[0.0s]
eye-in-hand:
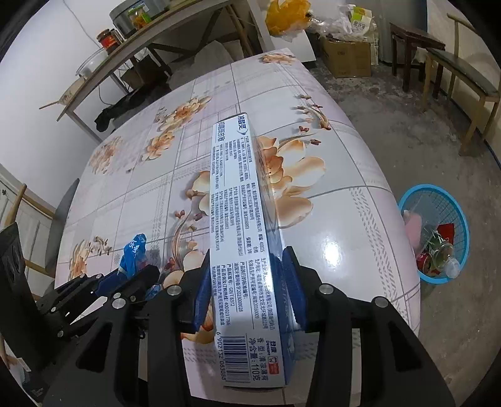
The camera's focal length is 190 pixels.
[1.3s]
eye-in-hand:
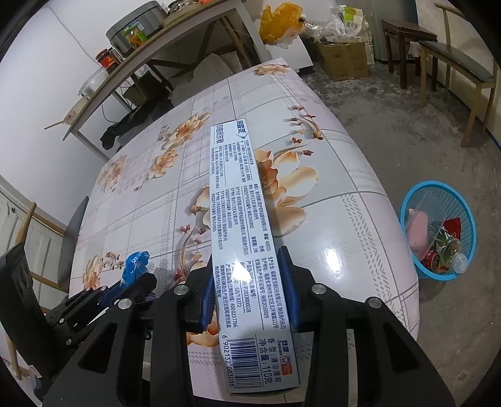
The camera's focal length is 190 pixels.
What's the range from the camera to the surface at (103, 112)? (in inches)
41.1
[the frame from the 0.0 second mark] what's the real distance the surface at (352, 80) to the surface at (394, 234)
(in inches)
51.8
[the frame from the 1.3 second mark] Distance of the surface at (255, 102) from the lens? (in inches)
11.3
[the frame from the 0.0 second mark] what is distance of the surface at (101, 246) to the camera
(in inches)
8.8
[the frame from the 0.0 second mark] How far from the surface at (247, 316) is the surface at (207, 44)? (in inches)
66.7
